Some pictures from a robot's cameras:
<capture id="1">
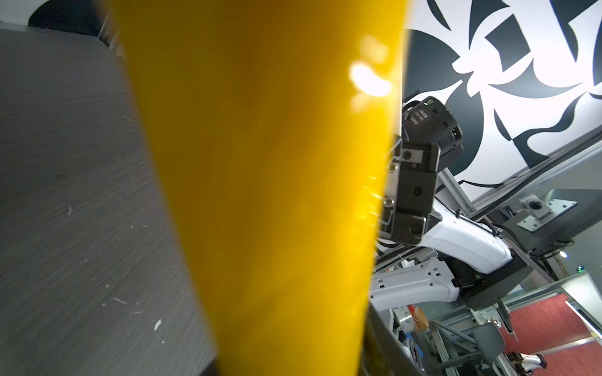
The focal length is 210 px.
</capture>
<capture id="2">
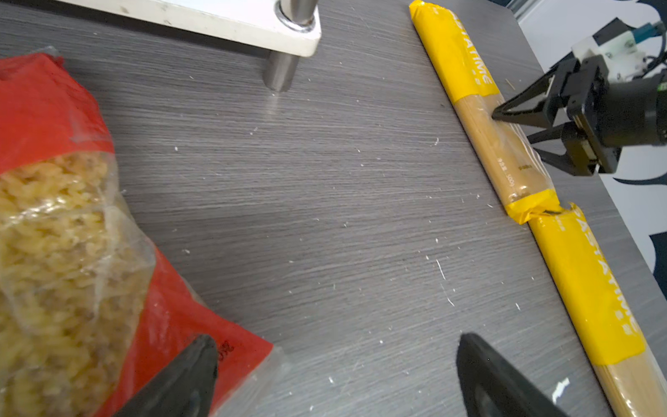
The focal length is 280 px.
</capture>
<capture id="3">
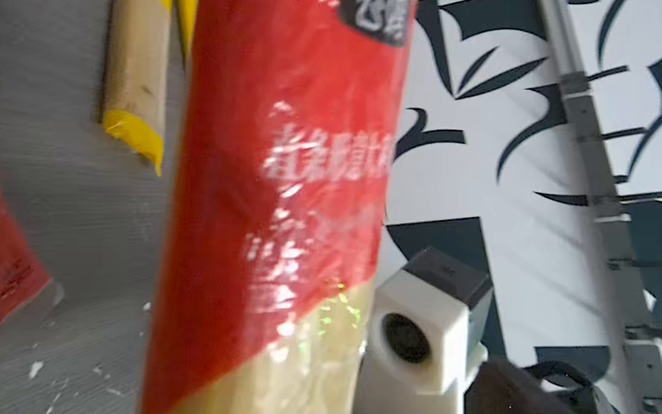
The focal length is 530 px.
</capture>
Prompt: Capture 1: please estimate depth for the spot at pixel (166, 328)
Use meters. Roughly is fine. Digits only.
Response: 0.30

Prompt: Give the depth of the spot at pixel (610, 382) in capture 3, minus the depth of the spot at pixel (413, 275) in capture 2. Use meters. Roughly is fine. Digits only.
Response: 0.57

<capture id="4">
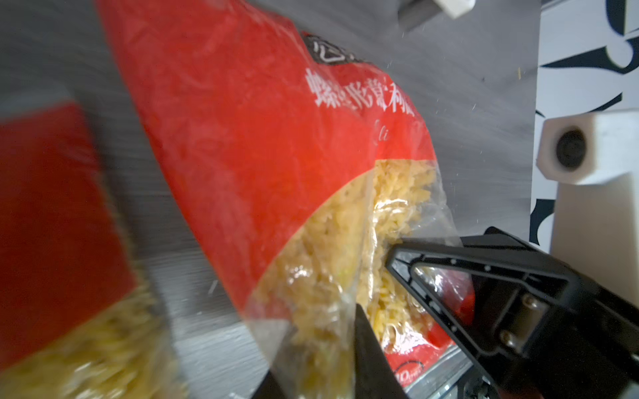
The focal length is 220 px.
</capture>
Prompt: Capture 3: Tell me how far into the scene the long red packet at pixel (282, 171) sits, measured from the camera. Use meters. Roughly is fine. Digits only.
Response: 0.13

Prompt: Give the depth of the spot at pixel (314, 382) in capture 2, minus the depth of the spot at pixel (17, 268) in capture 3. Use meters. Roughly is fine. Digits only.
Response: -0.08

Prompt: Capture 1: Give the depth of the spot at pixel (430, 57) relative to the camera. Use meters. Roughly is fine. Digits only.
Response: 0.51

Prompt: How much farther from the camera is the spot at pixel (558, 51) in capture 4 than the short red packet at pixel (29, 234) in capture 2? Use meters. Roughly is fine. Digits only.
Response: 0.44

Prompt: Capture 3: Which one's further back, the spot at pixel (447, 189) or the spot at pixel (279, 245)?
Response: spot at pixel (447, 189)

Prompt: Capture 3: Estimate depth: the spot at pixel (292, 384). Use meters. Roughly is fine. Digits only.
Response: 0.14

